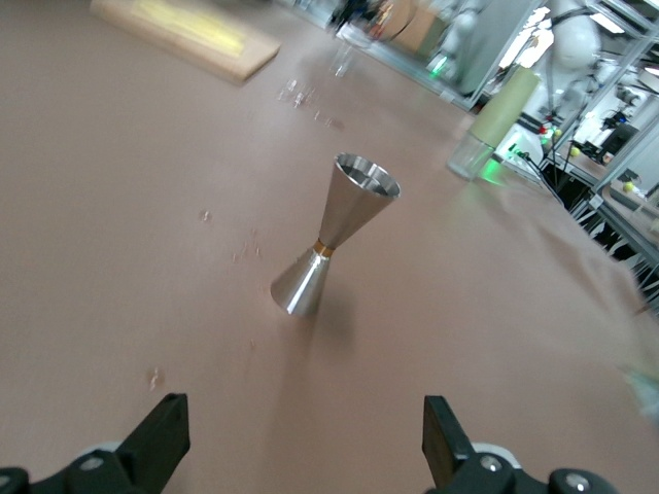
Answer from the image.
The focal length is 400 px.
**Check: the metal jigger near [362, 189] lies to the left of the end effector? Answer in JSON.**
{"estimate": false}

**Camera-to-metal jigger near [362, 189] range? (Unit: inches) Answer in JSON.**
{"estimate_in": 9.5}

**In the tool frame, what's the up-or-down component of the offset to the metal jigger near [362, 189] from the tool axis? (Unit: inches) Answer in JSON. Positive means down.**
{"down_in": -3.6}

